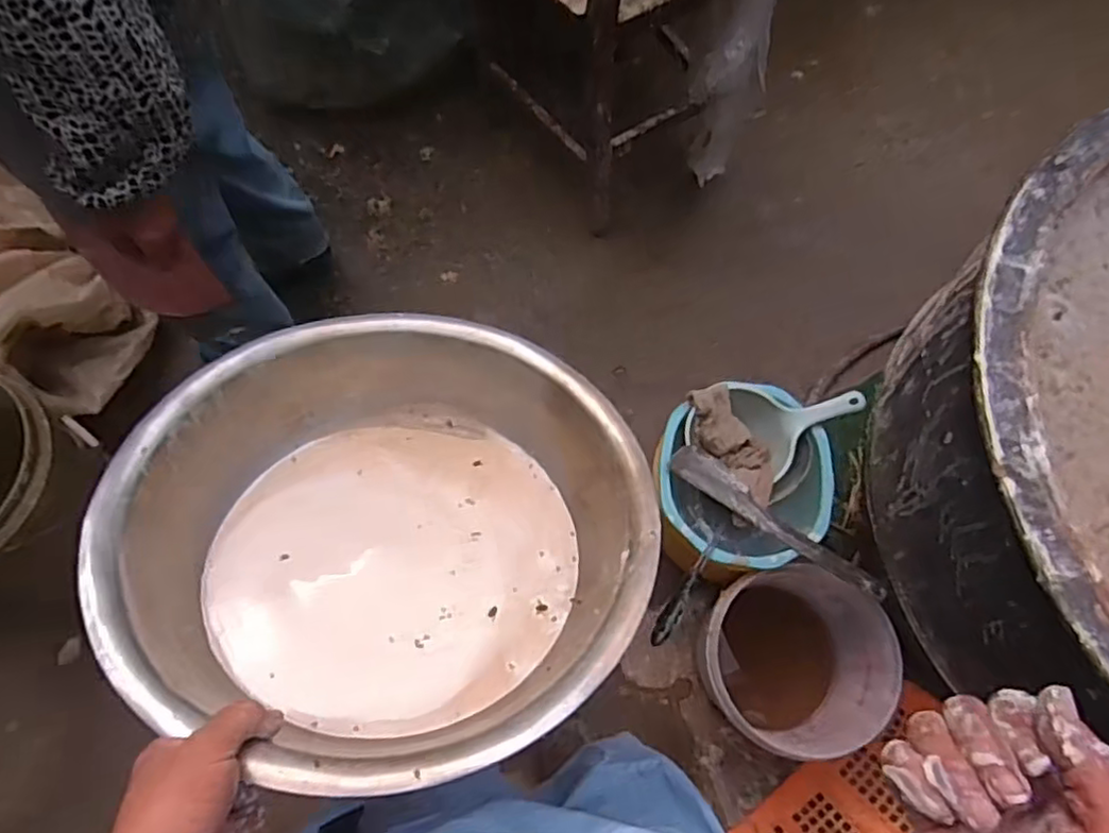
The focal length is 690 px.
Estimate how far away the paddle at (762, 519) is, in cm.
97.5
